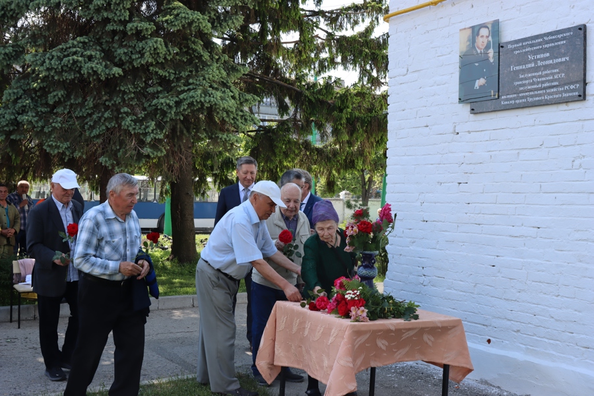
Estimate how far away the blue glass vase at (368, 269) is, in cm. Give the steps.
Endpoints: (370, 251), (370, 287)
True size ~ 29.6 cm
Size in pixels = 287 - 251 = 36 px
Focal length ~ 620 px
Distance from the camera = focal length * true size / size in pixels = 620 * 29.6 / 36 = 509.8 cm
